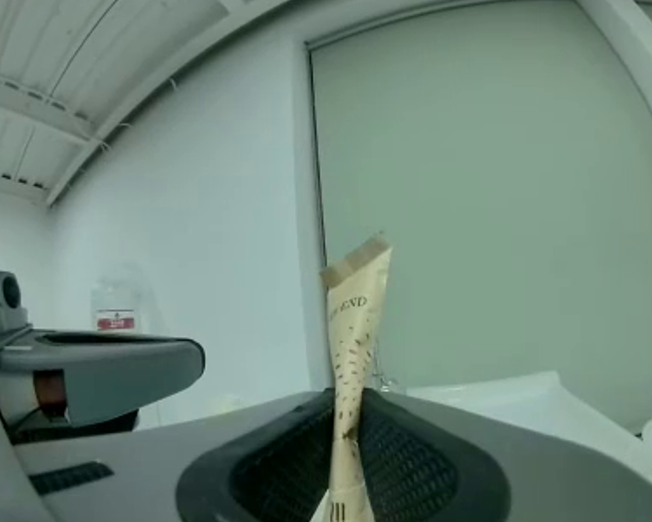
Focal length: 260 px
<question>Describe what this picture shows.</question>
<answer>A gripper with dark, textured pads holds a slim beige packet upright in front of a white wall and a large pale green panel.</answer>
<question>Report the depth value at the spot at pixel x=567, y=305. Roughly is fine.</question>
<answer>623 mm.</answer>
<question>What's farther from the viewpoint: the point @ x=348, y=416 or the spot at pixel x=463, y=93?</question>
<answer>The spot at pixel x=463, y=93.</answer>
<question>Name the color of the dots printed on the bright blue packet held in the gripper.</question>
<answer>The packet is beige, with dark specks.</answer>
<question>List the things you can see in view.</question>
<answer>Beige packet, gripper, gray device part, clear container with a red and white label, white wall, pale green panel, white ceiling beams</answer>
